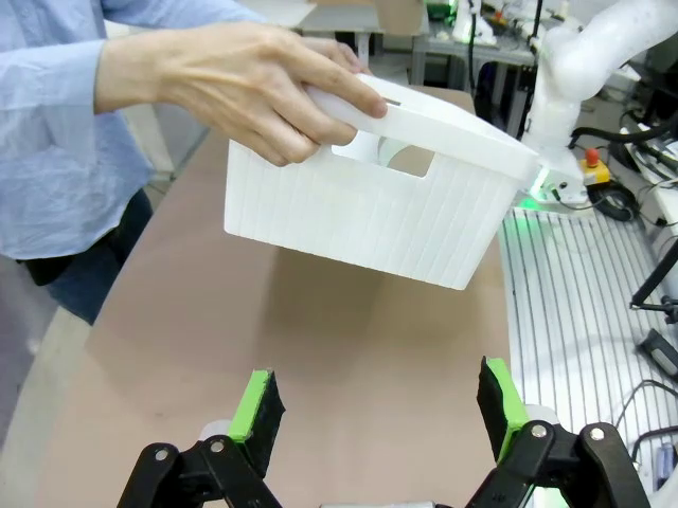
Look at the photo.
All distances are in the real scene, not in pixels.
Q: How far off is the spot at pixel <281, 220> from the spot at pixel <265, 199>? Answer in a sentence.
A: The distance of the spot at pixel <265, 199> from the spot at pixel <281, 220> is about 2.4 centimetres.
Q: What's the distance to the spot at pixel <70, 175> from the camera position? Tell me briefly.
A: The depth of the spot at pixel <70, 175> is 49.3 centimetres.
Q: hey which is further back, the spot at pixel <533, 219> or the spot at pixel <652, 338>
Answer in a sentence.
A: Measured from the camera, the farther of the spot at pixel <533, 219> and the spot at pixel <652, 338> is the spot at pixel <533, 219>.
